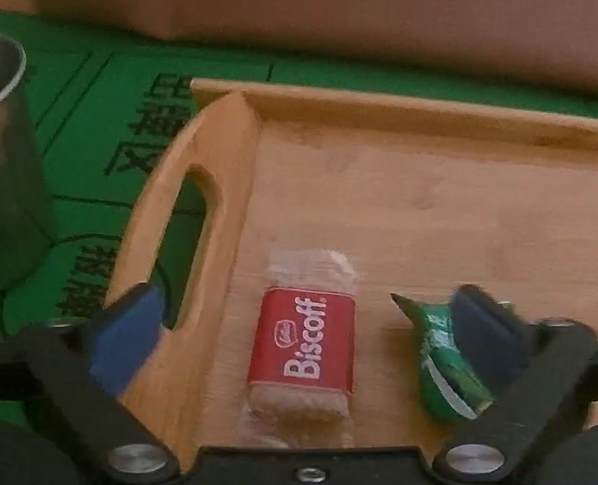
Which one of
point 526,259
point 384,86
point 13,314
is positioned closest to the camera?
point 13,314

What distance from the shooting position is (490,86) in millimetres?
380

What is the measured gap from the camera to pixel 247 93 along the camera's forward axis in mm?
305

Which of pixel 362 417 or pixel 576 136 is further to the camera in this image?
pixel 576 136

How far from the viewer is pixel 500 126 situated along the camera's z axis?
306 mm

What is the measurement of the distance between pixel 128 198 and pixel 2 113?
0.327 feet

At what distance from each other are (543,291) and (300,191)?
12.2cm

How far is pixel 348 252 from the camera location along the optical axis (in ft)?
0.814

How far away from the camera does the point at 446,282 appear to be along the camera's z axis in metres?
0.238

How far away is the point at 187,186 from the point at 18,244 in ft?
0.306

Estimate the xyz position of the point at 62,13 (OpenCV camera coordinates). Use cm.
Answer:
(-19.0, -17.7, 40.4)

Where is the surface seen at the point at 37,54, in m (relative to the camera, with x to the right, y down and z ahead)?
(-0.196, -0.134, 0.379)

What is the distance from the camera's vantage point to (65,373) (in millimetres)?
83

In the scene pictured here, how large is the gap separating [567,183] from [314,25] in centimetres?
20.3

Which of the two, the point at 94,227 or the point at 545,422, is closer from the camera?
the point at 545,422

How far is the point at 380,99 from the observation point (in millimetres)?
308

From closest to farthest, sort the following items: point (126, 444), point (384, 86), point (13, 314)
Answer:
point (126, 444) → point (13, 314) → point (384, 86)

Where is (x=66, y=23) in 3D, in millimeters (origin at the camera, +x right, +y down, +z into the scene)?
(-190, -172, 414)

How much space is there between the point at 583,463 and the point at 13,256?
0.744 ft

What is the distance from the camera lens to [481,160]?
0.299 metres

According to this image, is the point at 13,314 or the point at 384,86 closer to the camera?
the point at 13,314

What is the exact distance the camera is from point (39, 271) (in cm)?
24.2

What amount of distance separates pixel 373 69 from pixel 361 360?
0.240 metres
